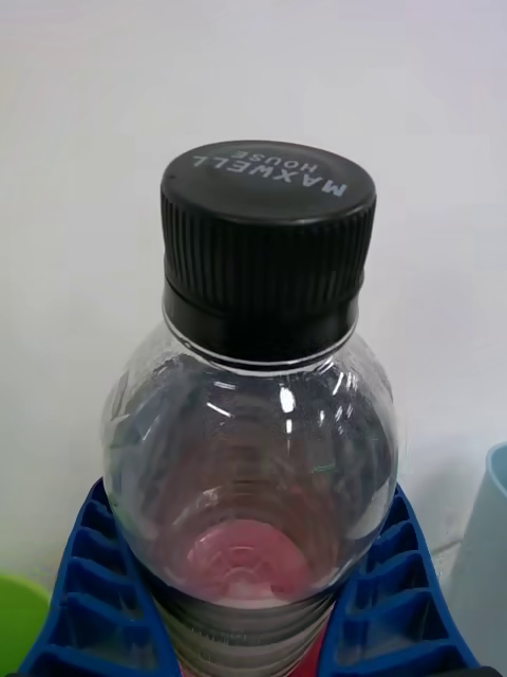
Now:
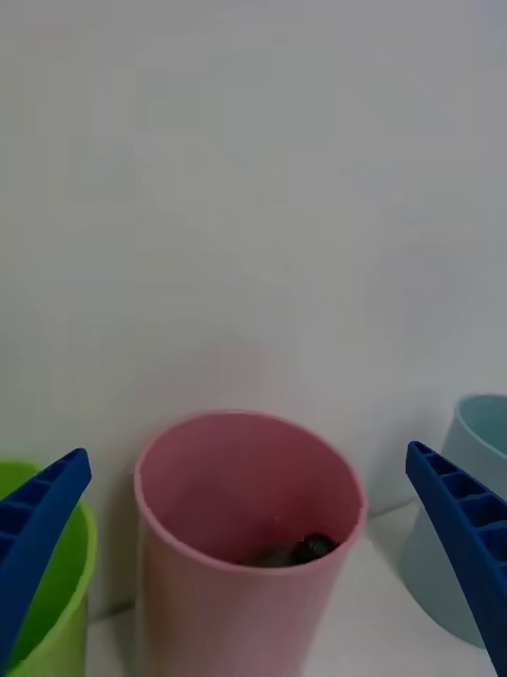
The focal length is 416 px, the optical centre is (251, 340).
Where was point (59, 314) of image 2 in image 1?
[35, 414]
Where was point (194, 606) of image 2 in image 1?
out of view
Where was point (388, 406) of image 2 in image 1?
[413, 454]
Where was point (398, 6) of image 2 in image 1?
[397, 32]
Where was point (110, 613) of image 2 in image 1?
out of view
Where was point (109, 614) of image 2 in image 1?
out of view
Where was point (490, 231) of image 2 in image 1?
out of view
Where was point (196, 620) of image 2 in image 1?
out of view
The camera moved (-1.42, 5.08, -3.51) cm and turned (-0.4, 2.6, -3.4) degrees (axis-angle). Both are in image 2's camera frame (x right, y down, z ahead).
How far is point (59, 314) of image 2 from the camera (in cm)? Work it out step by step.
Match in image 1: (35, 414)
Lens distortion: small
Corrected for the turn = (35, 414) rotated by (0.4, -2.6, 3.4) degrees = (7, 399)
Shift in y = 399 - 314 = 85 px
Pixels from centre = 399 - 340 = 59 px
Depth = (focal length × move down - pixels from centre × move ahead) / shift = (416 × 5.08 - 59 × (-3.51)) / 85 = (2113.28 - (-207.09)) / 85 = 2320.37 / 85 = 27.3 cm
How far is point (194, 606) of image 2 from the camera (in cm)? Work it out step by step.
Match in image 1: out of view, so can't triangulate
Estimated depth ≈ 24.9 cm
